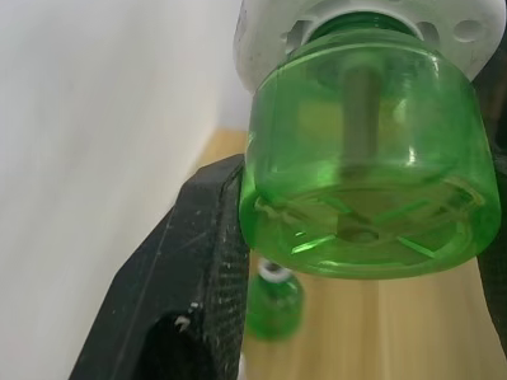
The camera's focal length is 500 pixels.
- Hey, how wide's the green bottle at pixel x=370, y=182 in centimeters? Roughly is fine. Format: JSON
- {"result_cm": 4}
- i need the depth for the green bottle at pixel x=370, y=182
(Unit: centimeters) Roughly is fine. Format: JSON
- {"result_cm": 7}
